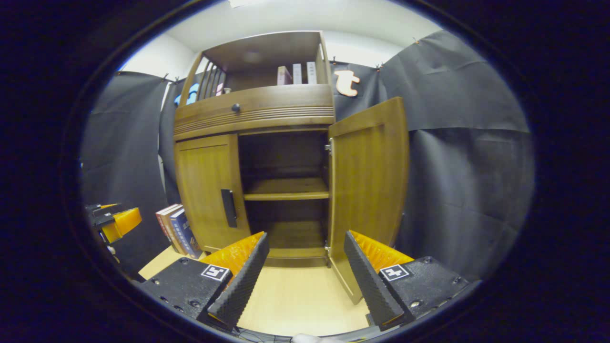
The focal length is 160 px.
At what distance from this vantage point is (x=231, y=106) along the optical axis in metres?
0.382

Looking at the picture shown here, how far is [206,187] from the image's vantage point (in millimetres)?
432

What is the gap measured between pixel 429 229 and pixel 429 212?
0.359 ft

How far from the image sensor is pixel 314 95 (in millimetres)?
390

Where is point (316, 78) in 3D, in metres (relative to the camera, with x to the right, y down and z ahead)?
(0.047, -0.528, 0.590)

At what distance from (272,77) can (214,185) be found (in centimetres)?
76.7

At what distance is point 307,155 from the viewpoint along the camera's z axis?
758 mm

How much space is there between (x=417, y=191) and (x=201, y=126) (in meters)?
1.088

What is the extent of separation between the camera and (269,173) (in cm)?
76.7

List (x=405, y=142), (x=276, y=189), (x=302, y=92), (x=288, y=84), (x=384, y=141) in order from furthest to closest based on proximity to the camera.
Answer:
(x=288, y=84) > (x=276, y=189) > (x=302, y=92) > (x=384, y=141) > (x=405, y=142)

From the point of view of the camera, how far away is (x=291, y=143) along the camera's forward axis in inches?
29.20

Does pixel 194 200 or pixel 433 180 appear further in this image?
pixel 433 180

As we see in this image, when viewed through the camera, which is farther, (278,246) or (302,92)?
(278,246)

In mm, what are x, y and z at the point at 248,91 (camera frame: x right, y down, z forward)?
(-181, -294, 378)

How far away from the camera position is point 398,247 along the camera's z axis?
0.884 meters

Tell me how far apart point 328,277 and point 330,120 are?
2.122 feet

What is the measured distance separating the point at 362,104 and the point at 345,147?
85.2cm

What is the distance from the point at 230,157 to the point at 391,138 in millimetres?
423

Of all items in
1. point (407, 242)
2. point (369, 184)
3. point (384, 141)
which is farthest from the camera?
point (407, 242)

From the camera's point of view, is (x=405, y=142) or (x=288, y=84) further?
(x=288, y=84)

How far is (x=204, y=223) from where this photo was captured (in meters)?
0.461

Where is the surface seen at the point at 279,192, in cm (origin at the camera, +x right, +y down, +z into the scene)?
(-8.5, 6.2, 48.0)

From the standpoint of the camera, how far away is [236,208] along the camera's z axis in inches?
17.81
